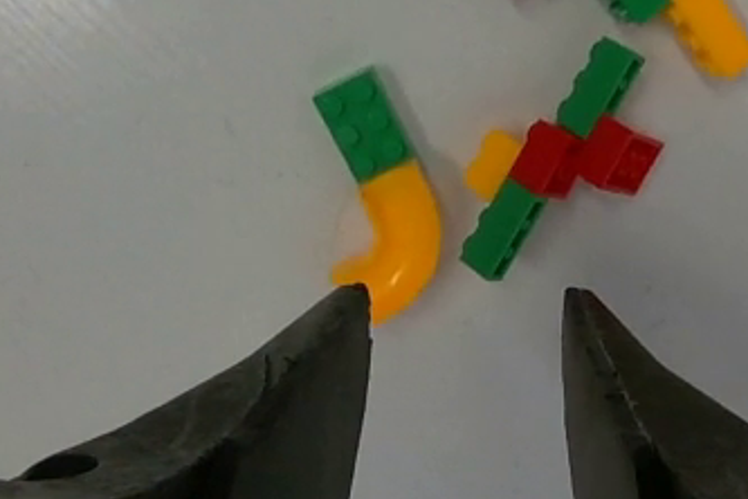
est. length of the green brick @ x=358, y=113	0.9 inches
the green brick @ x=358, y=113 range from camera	8.4 inches
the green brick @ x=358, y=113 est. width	0.6 inches
